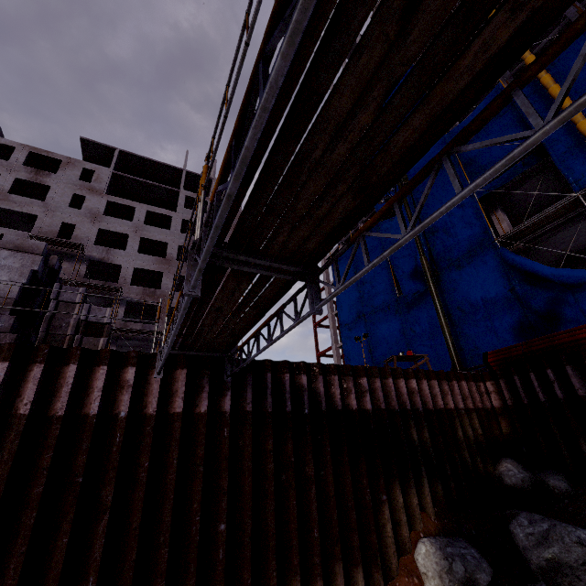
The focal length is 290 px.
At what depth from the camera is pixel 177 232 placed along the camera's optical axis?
116 feet

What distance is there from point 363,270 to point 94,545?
6.03m

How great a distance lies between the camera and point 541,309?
48.2ft

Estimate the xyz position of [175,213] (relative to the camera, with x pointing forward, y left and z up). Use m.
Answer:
(36.28, 14.57, 9.81)

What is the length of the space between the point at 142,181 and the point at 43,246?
3413cm

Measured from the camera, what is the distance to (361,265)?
28.5 m

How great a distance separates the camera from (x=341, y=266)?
3162cm

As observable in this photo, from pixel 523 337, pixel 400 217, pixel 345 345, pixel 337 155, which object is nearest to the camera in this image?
pixel 337 155

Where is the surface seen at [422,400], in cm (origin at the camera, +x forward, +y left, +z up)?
(932, -412, -342)

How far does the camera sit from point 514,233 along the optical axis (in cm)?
1692

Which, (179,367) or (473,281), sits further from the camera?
(473,281)

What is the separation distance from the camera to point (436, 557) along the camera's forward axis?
6141 millimetres

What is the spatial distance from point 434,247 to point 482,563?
18.7 meters

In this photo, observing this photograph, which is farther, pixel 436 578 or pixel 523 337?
pixel 523 337

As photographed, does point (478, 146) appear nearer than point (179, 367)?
Yes

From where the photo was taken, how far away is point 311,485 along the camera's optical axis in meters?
6.55

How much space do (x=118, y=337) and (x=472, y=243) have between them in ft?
98.7

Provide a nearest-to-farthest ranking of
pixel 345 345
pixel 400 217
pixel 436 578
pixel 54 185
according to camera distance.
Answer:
pixel 400 217 < pixel 436 578 < pixel 345 345 < pixel 54 185

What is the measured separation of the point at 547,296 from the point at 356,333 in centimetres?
1501

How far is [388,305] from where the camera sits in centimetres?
2436

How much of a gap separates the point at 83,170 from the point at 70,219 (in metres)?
8.26

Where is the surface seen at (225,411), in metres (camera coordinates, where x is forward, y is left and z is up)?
(6.43, 1.48, -2.60)

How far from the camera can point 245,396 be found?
22.3 feet
